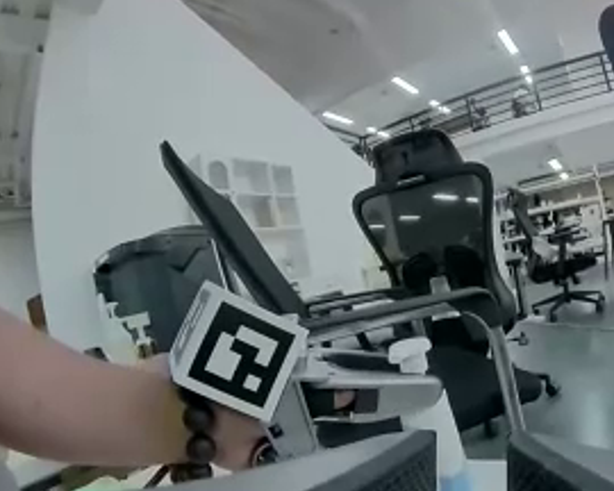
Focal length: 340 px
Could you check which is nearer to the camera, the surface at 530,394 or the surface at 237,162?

the surface at 530,394

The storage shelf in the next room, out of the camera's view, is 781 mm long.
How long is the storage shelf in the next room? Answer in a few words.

781 mm

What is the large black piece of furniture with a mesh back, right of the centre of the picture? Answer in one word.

Chair

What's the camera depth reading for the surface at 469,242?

1.10 m

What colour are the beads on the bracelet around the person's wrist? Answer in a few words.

Dark brown or black

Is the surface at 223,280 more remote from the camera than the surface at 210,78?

no

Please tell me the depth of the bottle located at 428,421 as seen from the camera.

0.24 m

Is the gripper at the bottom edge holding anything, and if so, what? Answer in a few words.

No, nothing visible

